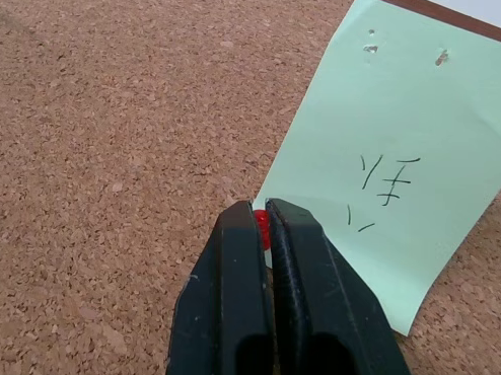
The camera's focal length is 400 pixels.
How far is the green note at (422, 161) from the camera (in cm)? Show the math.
Real span ≈ 5.4 cm
Opposite edges: (309, 86), (486, 204)
Span in the image = sqrt((486 - 309)^2 + (204 - 86)^2) = 213 px
Depth = focal length * real span / span in the image = 400 * 5.4 / 213 = 10.1 cm
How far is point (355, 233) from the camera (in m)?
0.11
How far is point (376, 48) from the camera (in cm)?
10.4
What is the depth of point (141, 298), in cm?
10.0
